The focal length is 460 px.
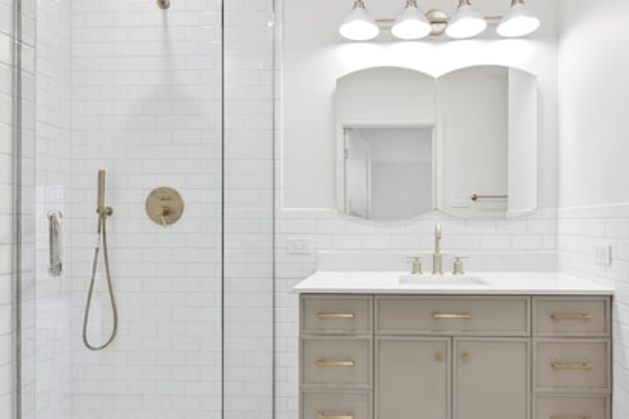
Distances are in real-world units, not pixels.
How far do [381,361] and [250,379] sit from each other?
0.69m

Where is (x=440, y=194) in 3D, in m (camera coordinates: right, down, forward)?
(0.68, -0.08, 2.39)

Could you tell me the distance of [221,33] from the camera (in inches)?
76.6

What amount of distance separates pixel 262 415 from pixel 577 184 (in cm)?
193

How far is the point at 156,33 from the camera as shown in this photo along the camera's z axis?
1763 millimetres

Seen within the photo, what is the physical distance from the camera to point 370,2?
8.18 ft

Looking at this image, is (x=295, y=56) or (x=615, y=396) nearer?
(x=615, y=396)

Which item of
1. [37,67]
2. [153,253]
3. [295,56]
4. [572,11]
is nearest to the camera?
[37,67]

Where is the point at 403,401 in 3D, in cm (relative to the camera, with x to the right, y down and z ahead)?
(37, 79, 182)

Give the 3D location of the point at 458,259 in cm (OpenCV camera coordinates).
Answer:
(75, 26, 228)

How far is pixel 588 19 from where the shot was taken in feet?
6.39

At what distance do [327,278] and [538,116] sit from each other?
1.42m

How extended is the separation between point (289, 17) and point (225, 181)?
3.66 ft

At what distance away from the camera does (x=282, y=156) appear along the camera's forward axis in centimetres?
256

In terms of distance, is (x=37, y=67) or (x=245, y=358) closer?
(x=37, y=67)

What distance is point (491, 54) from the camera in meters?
2.38

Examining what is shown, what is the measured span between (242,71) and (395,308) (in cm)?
127

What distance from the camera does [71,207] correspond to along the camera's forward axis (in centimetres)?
154

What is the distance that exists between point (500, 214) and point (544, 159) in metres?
0.39

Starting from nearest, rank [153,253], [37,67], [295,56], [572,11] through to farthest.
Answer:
1. [37,67]
2. [153,253]
3. [572,11]
4. [295,56]

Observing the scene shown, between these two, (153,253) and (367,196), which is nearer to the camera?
(153,253)

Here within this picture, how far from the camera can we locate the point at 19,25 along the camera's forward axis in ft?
4.54

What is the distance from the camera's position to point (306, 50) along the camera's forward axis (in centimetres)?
254
